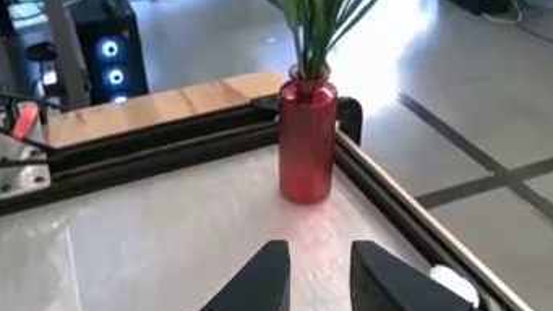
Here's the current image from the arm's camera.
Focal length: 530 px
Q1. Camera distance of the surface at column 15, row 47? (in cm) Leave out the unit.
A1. 251.6

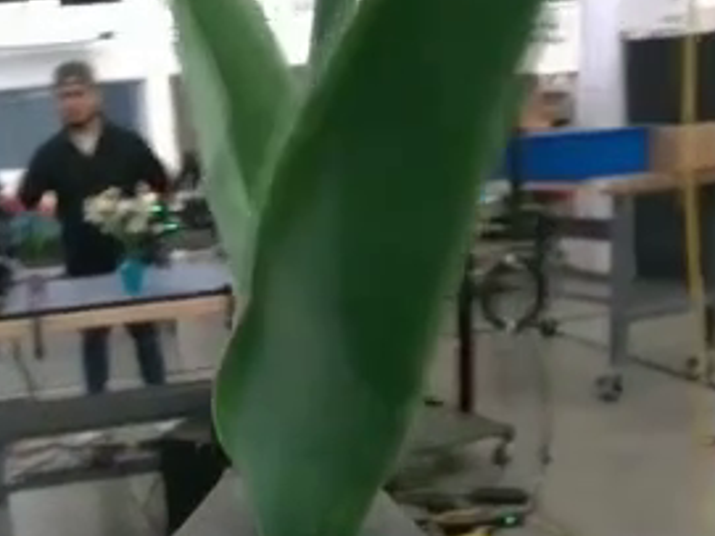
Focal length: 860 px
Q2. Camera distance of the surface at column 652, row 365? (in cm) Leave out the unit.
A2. 452.7

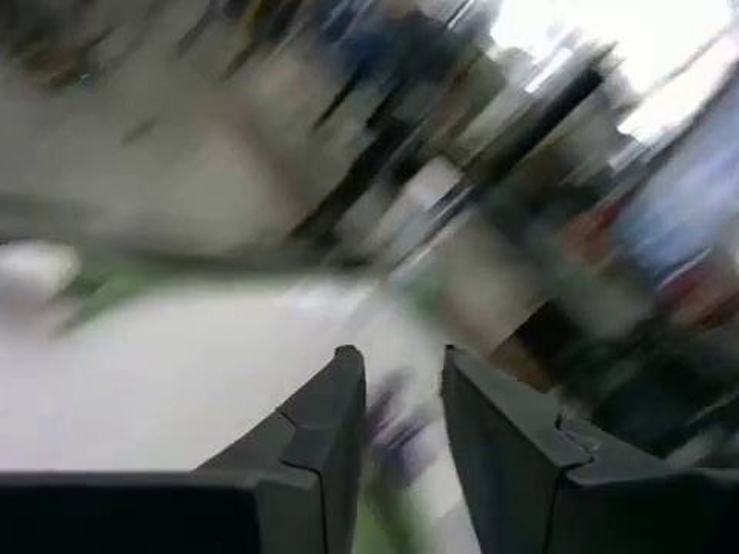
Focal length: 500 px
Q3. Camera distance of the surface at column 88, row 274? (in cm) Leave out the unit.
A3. 34.4

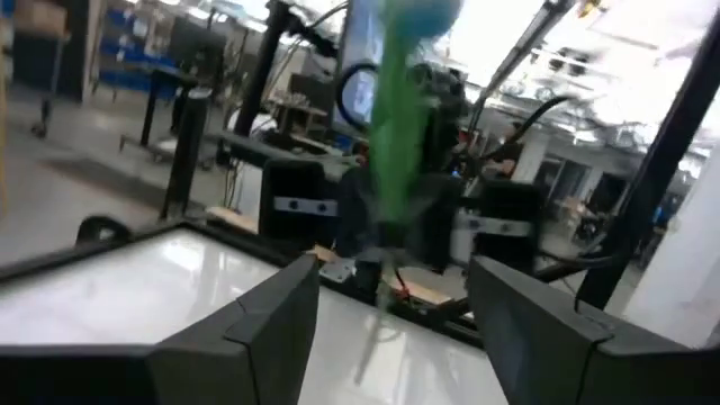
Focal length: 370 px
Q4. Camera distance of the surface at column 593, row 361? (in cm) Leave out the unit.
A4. 5.7

